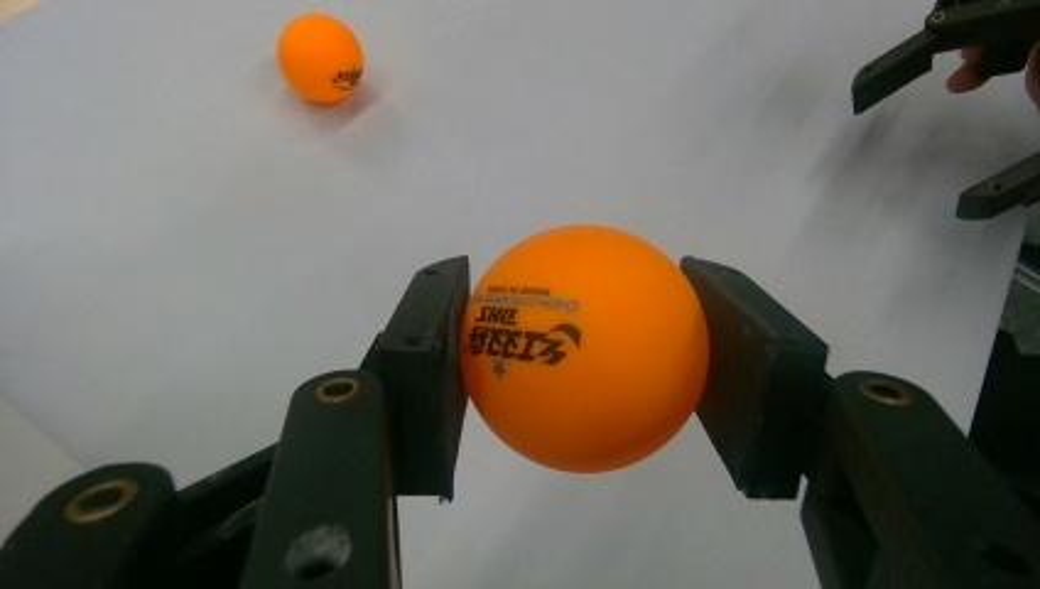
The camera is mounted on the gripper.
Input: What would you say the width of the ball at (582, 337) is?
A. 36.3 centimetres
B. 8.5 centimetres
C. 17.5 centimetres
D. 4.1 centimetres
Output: D
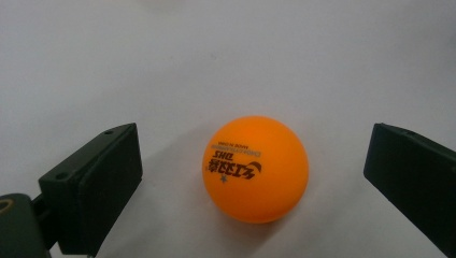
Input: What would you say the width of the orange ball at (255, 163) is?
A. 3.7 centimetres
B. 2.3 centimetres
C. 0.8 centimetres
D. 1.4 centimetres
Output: A
